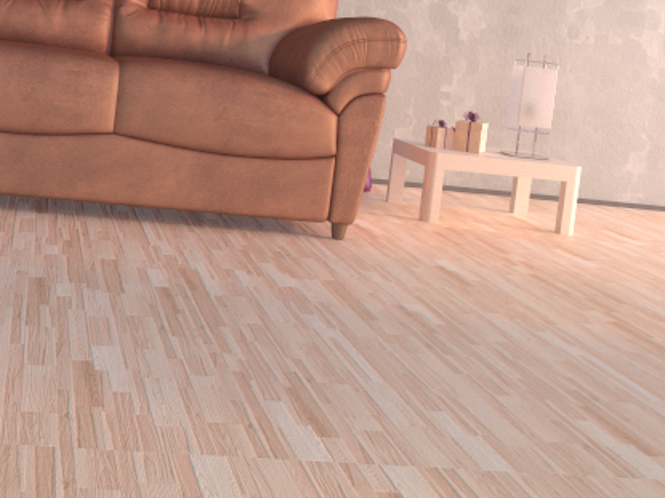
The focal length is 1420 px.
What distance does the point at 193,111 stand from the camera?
396 cm

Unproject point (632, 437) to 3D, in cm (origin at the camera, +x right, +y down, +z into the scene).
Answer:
(48, 30, 232)

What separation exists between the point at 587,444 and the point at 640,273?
2.04 meters

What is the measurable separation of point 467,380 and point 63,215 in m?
1.76

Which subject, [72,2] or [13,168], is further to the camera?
[72,2]

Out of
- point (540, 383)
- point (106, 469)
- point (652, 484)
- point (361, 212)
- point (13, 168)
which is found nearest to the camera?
point (106, 469)

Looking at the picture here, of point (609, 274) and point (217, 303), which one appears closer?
point (217, 303)

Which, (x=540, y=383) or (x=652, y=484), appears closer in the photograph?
(x=652, y=484)

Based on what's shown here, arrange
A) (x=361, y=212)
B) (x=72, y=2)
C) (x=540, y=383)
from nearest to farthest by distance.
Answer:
1. (x=540, y=383)
2. (x=72, y=2)
3. (x=361, y=212)

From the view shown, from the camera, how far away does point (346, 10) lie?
578 centimetres

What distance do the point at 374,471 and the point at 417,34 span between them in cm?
407

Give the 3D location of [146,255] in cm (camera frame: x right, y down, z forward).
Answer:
(-46, 1, 350)

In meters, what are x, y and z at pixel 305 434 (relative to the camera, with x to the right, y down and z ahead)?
(-0.04, 0.27, 2.12)

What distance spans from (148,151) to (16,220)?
42 cm

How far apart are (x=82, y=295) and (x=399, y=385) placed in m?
0.78

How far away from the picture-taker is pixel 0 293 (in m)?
2.85

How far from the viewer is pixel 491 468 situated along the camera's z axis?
81.1 inches

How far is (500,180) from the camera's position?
6037 mm

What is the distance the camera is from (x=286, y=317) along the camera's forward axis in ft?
9.67

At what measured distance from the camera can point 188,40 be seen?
4.51m

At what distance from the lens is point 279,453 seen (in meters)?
2.01

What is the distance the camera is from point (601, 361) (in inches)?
114

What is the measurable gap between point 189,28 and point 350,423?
257cm
